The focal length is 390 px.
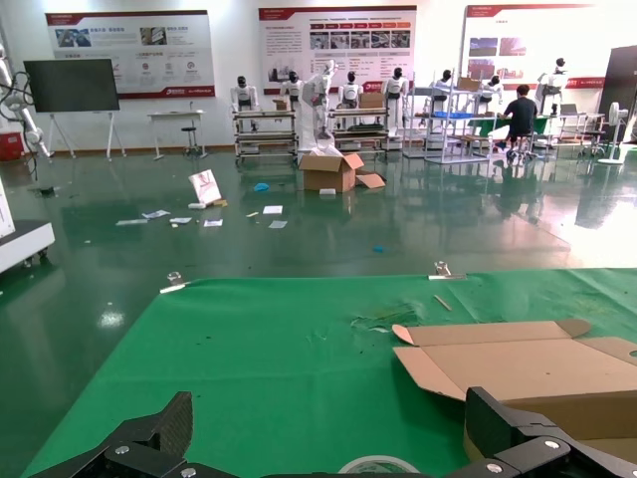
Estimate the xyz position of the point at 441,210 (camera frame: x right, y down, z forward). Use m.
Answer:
(1.166, -0.246, 3.623)

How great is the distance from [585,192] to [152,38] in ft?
19.008

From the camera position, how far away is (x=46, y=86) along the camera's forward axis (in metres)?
5.478

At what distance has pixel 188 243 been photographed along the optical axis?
3.024 m

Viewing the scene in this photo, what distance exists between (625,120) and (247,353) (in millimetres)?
6982

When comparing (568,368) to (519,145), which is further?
(519,145)

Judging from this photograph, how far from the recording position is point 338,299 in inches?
29.26

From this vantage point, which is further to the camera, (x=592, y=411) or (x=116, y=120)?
(x=116, y=120)

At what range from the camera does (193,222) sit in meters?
3.472

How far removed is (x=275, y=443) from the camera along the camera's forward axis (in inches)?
17.32

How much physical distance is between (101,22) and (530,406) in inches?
260.48

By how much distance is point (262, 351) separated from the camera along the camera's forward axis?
0.602 metres

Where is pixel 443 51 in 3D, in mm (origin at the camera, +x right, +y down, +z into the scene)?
(1918, -2792, 5828)

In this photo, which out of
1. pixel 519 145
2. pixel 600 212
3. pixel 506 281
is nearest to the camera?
pixel 506 281

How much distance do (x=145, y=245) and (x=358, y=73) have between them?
427.8cm

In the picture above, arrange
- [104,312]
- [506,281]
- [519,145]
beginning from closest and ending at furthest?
1. [506,281]
2. [104,312]
3. [519,145]

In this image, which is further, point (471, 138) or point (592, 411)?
point (471, 138)

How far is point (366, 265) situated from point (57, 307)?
5.978 feet

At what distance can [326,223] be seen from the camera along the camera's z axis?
336.6 centimetres

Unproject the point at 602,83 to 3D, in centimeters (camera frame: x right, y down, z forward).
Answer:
(427.4, -229.2, 575.2)

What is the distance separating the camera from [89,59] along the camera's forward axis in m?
5.376

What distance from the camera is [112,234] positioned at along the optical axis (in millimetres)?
3150

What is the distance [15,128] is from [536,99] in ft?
24.141
